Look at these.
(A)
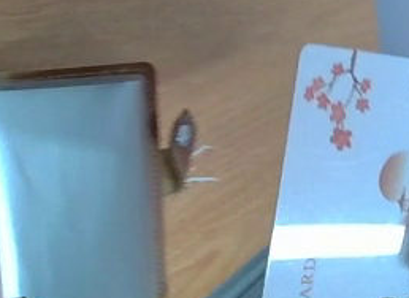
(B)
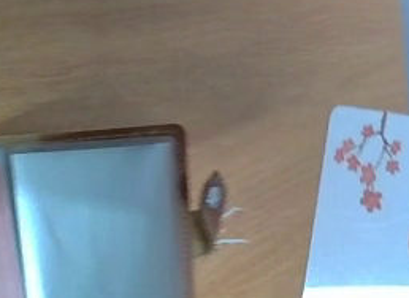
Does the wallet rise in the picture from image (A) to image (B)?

No.

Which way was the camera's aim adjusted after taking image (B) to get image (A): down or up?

Down.

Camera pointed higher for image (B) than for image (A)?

Yes.

